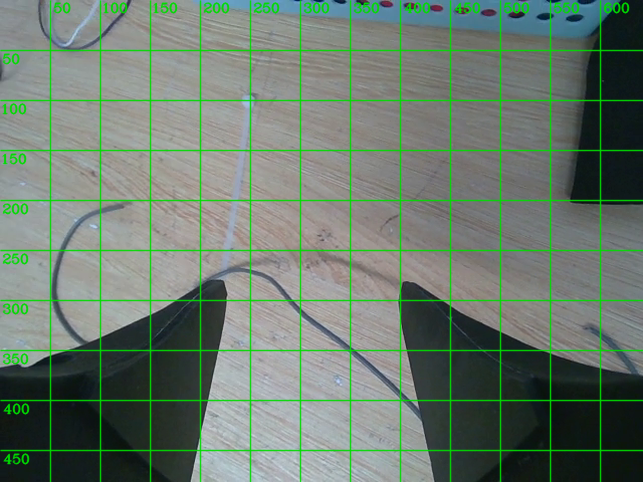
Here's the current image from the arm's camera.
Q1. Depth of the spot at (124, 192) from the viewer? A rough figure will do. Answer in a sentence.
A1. Seen from the camera, the spot at (124, 192) lies at a depth of 29cm.

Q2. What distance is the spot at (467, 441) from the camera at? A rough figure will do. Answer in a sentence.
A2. The z-distance from the camera to the spot at (467, 441) is 8cm.

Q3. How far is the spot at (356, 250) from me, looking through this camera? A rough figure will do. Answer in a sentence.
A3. The spot at (356, 250) sits 25cm from the camera.

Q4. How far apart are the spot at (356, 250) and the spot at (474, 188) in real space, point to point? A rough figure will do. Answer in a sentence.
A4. A string stretched from the spot at (356, 250) to the spot at (474, 188) would measure 8cm.

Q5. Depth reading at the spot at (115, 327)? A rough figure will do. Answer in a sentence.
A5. The picture puts the spot at (115, 327) at a depth of 28cm.

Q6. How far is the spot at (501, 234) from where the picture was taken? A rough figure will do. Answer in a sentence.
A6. The depth of the spot at (501, 234) is 23cm.

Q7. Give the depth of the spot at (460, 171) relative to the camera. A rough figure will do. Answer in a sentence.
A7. The estimated depth of the spot at (460, 171) from the camera is 24cm.

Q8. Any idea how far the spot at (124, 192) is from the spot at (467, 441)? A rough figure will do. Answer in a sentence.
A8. distance from the spot at (124, 192) to the spot at (467, 441) is roughly 29cm

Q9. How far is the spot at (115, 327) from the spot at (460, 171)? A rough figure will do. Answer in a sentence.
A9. The straight-line distance between the spot at (115, 327) and the spot at (460, 171) is 26cm.

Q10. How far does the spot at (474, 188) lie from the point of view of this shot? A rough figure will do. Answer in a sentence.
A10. From the viewpoint of this photo, the spot at (474, 188) is 24cm away.

